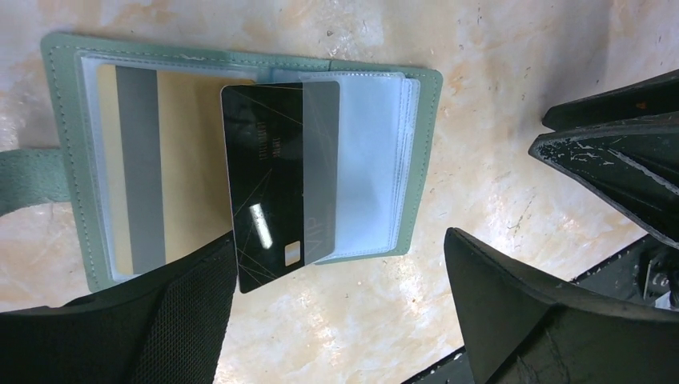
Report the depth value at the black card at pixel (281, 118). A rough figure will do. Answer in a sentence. The black card at pixel (281, 118) sits 13 cm from the camera.
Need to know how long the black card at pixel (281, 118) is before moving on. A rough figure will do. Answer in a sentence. Judging from the image, the black card at pixel (281, 118) is about 8 cm long.
